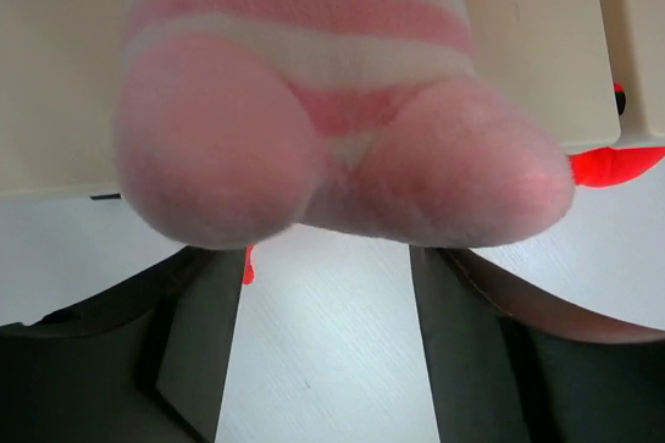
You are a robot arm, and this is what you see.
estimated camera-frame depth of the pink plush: 9 centimetres
